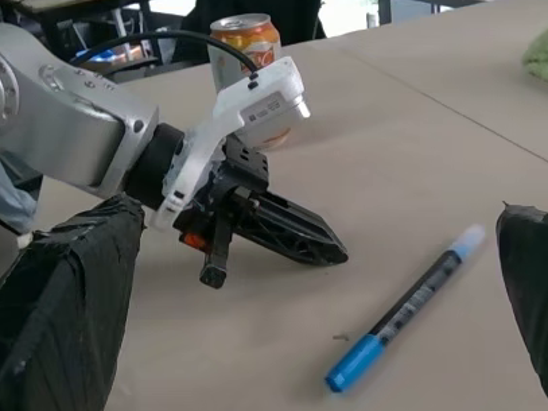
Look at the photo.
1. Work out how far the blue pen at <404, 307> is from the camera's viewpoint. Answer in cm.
26.3 cm.
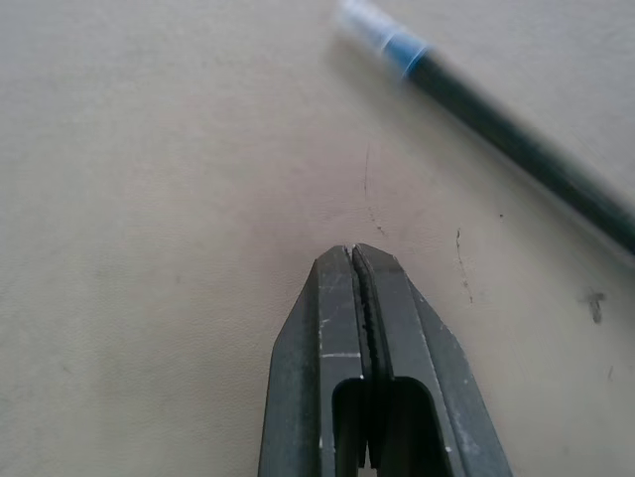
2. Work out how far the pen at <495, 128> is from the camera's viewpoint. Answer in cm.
10.5 cm.
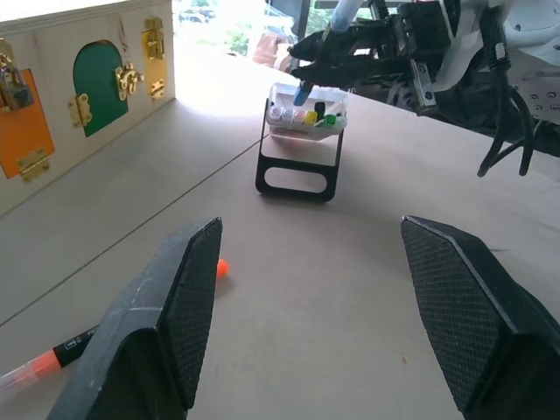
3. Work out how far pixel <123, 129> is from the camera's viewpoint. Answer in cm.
39.0 cm.
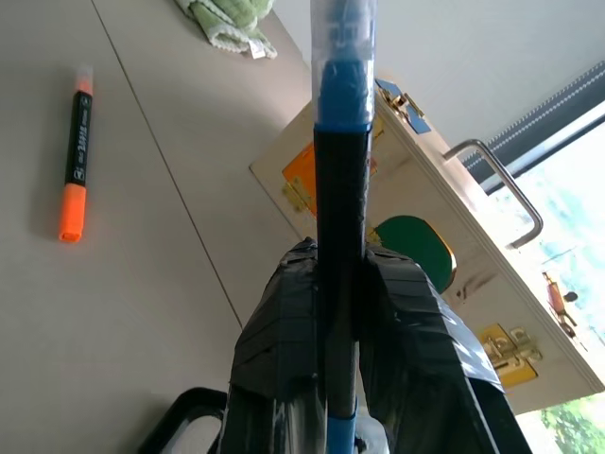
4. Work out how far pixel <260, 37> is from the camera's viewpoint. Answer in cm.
49.8 cm.
